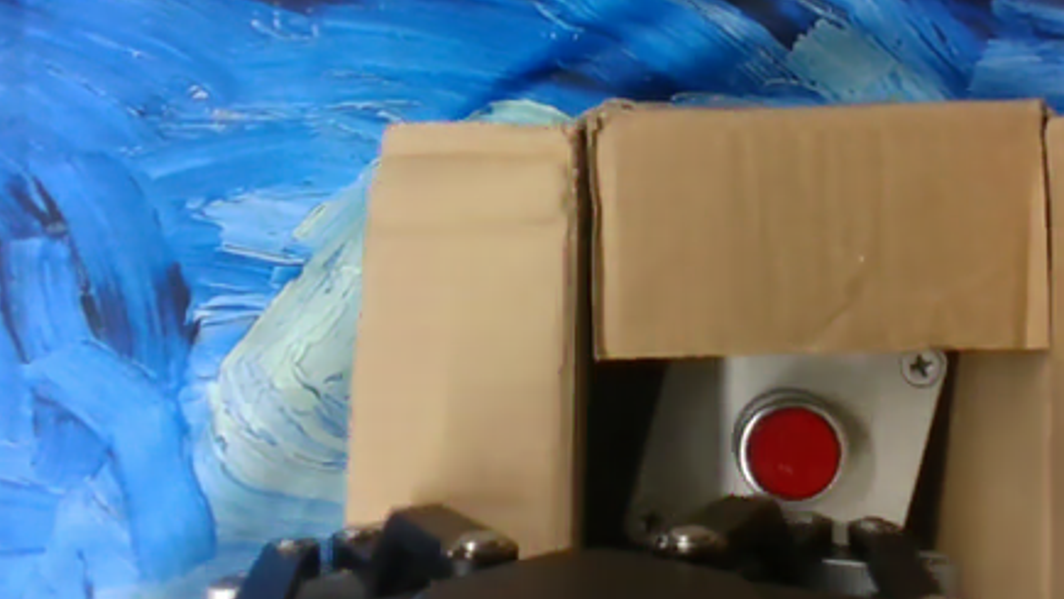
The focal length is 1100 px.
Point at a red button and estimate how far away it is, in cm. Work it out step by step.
Location: (788, 441)
Opposite edges: (747, 453), (840, 453)
Span in pixels = 840 - 747 = 93 px
Physical span ≈ 2.4 cm
Depth = focal length · physical span / span in pixels = 1100 · 2.4 / 93 = 28.4 cm
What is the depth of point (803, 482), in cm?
28.7
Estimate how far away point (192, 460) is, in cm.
36.7
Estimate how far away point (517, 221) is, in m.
0.254
